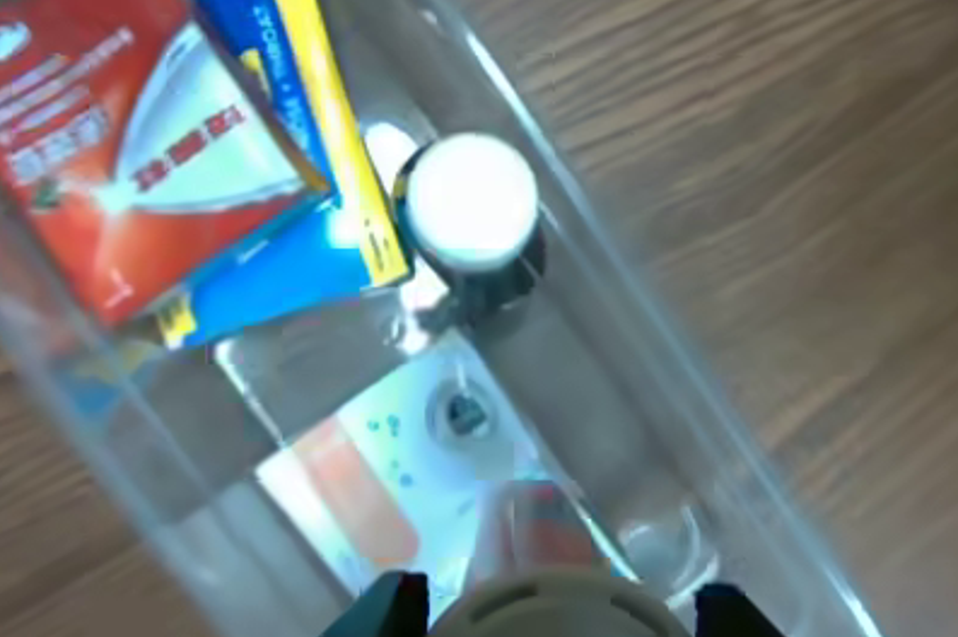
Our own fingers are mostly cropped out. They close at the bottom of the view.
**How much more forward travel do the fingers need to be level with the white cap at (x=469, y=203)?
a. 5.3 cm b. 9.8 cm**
b.

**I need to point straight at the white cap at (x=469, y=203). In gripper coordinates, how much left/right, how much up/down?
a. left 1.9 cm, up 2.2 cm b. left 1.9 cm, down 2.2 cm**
a.

